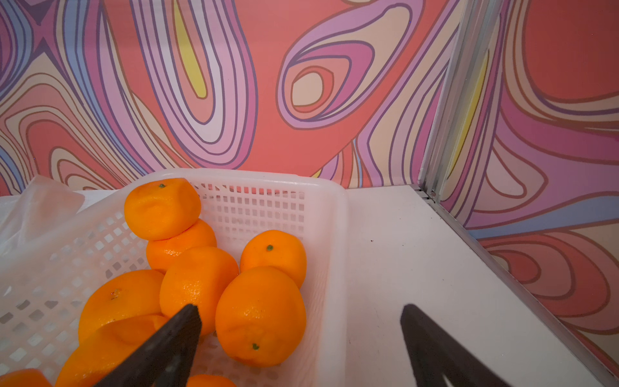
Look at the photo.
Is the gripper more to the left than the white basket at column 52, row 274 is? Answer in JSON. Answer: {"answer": false}
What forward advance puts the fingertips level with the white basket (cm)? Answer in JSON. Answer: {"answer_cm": 6.2}
